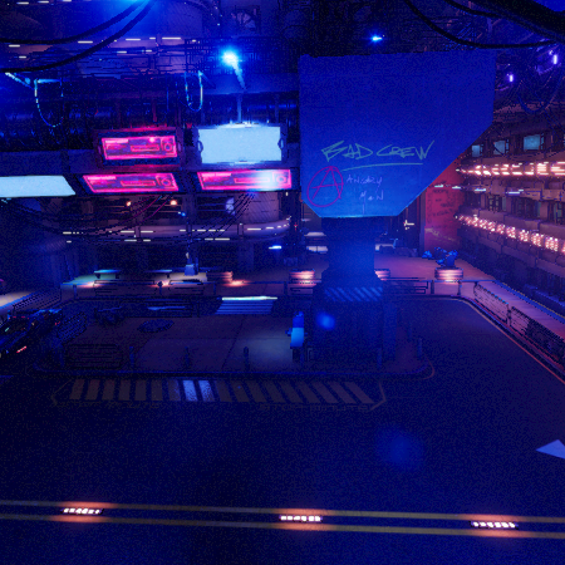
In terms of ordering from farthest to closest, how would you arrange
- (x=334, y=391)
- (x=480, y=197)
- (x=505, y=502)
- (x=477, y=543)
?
1. (x=480, y=197)
2. (x=334, y=391)
3. (x=505, y=502)
4. (x=477, y=543)

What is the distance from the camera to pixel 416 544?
1081 cm

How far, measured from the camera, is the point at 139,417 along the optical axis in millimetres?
16454

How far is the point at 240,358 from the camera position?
20.8 m

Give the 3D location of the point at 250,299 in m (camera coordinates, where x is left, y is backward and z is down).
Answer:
(2.44, -30.74, 1.15)

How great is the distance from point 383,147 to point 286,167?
390 cm

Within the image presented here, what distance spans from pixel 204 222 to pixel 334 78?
25052mm

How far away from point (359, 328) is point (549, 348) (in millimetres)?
9645

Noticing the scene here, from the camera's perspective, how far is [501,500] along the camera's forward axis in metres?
12.0

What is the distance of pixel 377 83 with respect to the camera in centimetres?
1468

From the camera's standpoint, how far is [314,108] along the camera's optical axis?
1508cm

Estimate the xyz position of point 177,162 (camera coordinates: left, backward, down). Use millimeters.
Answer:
(4283, -16018, -4940)

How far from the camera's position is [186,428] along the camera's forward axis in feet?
51.4

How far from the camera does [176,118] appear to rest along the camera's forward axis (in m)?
15.7

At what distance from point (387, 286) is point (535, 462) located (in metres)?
18.2

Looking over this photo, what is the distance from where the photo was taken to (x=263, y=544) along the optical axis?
35.9ft

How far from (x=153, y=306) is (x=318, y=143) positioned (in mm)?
19404

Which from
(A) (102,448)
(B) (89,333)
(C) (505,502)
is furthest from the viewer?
(B) (89,333)

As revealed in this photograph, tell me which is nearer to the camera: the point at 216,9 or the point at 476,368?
the point at 476,368

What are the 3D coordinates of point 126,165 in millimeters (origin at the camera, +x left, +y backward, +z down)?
(6444, -16186, -4885)

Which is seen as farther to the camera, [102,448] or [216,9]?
[216,9]

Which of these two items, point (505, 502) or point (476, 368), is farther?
point (476, 368)

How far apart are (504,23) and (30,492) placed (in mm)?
26546
